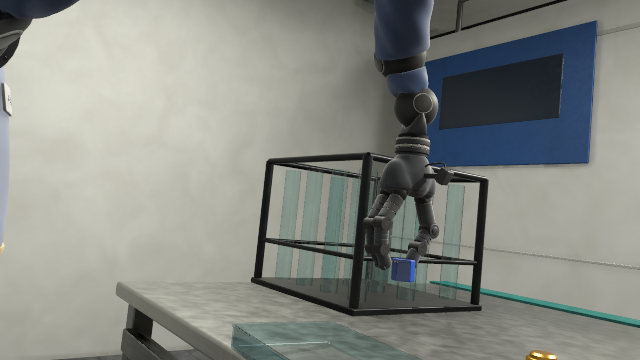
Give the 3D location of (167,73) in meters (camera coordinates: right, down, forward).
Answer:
(-1.089, -0.761, 3.649)

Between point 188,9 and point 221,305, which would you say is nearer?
point 221,305

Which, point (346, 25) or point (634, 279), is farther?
point (346, 25)

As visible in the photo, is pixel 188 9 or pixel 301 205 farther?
pixel 301 205

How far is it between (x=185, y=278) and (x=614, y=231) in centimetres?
282.6

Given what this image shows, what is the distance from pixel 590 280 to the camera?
3025 mm

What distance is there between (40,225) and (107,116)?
81.0cm

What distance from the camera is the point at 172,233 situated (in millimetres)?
3672

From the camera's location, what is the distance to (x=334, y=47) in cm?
454.3

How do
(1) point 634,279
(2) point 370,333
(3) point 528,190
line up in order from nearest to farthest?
1. (2) point 370,333
2. (1) point 634,279
3. (3) point 528,190

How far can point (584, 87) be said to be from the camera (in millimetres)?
3180

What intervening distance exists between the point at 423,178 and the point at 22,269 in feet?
10.032

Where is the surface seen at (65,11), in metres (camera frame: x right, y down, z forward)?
(-1.622, -1.074, 3.257)

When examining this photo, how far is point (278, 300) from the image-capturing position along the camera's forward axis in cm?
164.8

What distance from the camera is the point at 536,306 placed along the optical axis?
214.3cm

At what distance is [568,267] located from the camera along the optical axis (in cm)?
313.9

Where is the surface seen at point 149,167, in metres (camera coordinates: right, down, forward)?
(-1.193, -0.087, 3.574)

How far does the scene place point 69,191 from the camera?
327.2 cm

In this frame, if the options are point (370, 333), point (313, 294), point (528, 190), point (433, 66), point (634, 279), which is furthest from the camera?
point (433, 66)

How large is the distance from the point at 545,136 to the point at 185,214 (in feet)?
8.356

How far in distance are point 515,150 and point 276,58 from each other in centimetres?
199.4

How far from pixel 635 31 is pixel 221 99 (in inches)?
108.89

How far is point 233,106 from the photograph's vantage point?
12.984ft
